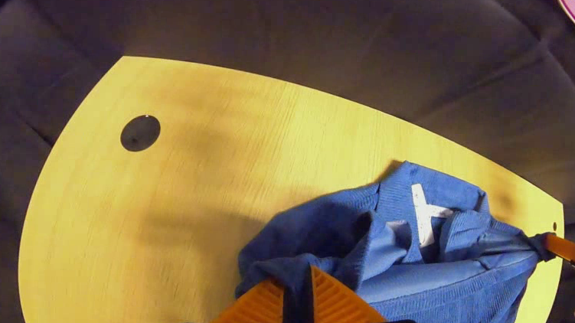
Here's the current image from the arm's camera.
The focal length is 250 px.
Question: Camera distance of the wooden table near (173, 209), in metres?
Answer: It's about 0.261 metres away.

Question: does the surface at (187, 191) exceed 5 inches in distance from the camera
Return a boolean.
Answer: true

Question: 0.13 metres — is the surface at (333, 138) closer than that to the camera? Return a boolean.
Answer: false

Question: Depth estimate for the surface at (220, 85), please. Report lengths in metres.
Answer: Approximately 0.324 metres.

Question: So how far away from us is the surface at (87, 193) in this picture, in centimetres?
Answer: 25.6 centimetres or so.

